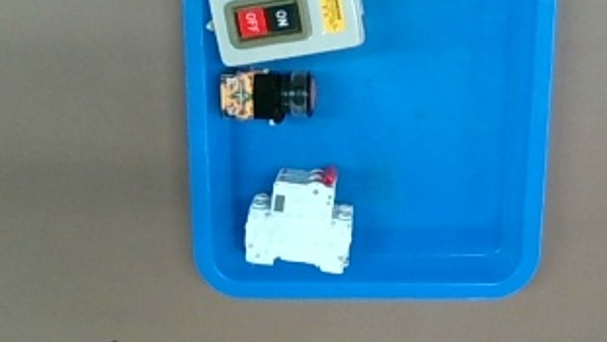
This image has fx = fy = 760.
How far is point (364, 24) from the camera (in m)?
0.56
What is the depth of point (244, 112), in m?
0.55
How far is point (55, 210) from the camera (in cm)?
59.1
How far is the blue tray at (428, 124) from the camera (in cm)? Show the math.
True size: about 26.2 cm
Opposite edges: (187, 70), (552, 76)
Size in the image = sqrt((552 - 187)^2 + (76 - 70)^2) = 365 px
Depth = focal length * true size / size in the image = 760 * 26.2 / 365 = 54.6 cm
